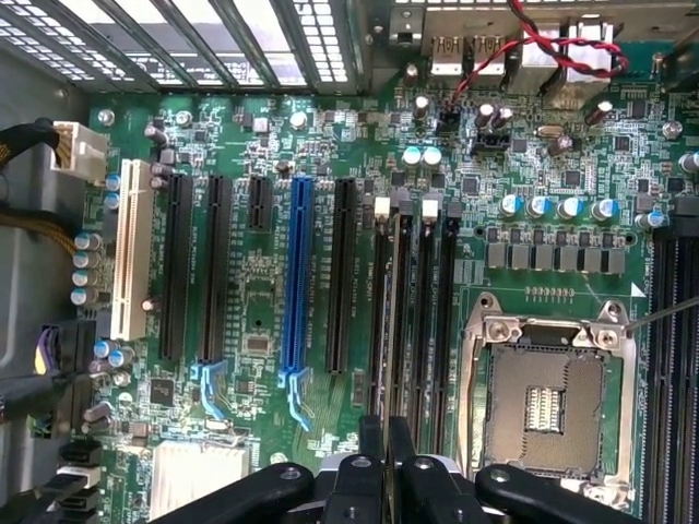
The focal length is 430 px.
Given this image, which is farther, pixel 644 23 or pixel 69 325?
pixel 69 325

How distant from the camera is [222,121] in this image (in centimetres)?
21.4

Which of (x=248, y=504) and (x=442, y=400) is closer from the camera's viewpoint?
(x=248, y=504)

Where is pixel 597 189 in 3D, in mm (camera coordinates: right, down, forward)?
(114, -36, 195)

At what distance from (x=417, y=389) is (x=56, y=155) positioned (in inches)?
7.65

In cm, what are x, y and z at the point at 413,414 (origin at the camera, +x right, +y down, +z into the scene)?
(3.0, 6.8, 19.8)

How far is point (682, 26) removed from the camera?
0.562ft

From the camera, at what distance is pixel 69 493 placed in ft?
0.653

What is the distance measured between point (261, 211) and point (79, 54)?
100 mm

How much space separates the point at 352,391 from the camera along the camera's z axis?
0.204 m

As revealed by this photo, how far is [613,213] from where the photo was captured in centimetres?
18.6

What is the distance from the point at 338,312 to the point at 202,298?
66 mm

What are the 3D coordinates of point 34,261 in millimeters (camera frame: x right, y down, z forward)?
(-147, -3, 199)

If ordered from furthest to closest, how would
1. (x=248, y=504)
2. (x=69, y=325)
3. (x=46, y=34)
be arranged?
(x=69, y=325) → (x=46, y=34) → (x=248, y=504)

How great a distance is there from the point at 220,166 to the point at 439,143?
0.353 ft

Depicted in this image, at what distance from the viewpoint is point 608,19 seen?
168mm

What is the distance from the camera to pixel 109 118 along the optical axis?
0.217 m

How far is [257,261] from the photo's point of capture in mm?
211

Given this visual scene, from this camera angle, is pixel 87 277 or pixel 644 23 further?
pixel 87 277

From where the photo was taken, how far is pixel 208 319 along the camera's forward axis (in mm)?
203

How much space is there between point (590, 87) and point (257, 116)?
149mm

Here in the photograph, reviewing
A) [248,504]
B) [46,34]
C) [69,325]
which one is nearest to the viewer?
[248,504]

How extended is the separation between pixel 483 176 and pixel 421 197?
30 millimetres
